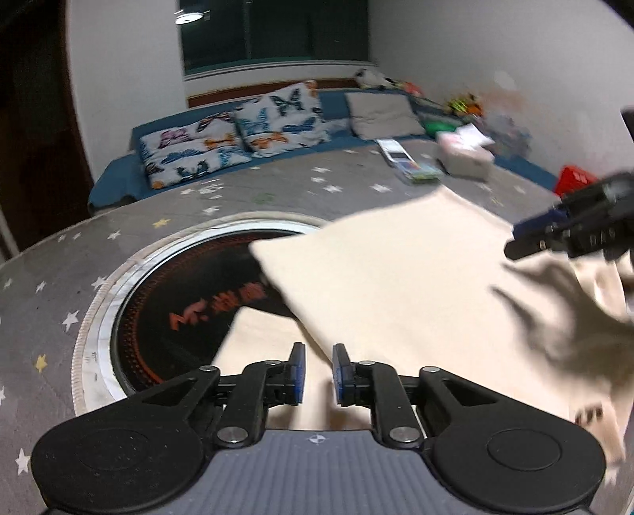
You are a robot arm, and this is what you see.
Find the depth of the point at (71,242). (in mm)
358 millimetres.
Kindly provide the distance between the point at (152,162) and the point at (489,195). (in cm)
171.4 centimetres.
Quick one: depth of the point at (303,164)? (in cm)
51.7 centimetres.
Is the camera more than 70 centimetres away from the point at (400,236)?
No.
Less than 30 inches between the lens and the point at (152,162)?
No.
